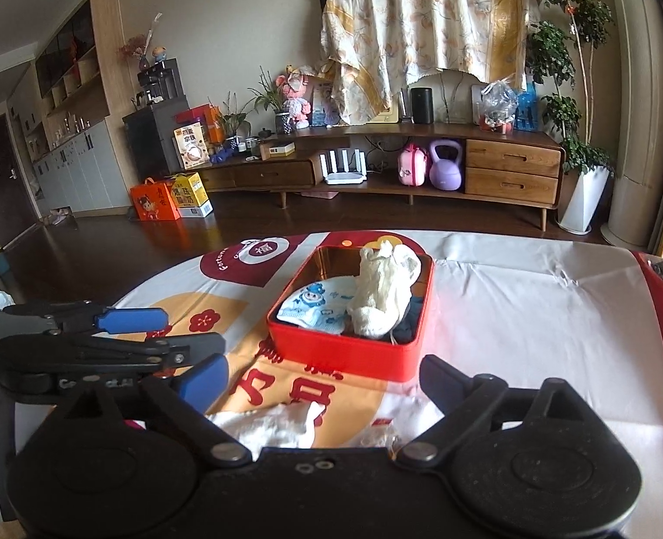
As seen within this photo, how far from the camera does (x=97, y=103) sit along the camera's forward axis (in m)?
2.213

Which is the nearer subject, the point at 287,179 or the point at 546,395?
the point at 546,395

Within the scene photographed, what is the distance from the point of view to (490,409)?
70 mm

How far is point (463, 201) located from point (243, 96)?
1606mm

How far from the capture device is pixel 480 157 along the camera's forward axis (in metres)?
1.380

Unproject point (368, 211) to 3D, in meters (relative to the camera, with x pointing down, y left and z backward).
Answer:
(-0.328, -0.211, -1.819)

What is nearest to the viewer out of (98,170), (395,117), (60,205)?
(395,117)

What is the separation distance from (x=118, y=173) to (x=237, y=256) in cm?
260.2

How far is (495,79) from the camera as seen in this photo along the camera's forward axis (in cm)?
130.0

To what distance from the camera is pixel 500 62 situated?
4.084 ft

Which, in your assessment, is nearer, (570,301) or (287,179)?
(570,301)

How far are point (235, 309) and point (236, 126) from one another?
6.590 feet

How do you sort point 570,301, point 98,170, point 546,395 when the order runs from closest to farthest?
point 546,395 → point 570,301 → point 98,170

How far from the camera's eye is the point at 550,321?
375mm

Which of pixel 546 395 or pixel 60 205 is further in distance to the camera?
pixel 60 205

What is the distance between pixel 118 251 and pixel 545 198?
8.795ft

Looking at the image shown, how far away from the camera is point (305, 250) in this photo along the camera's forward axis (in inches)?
24.23

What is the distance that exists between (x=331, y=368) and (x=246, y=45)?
7.148ft

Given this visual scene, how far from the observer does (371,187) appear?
1.758 meters

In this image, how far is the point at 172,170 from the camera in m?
2.120

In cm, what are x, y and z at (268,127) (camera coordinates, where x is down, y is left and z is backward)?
(-95.4, 41.7, -200.8)

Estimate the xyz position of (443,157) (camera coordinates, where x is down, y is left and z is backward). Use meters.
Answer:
(-0.581, -0.575, -1.537)

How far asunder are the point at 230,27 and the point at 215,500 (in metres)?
2.439
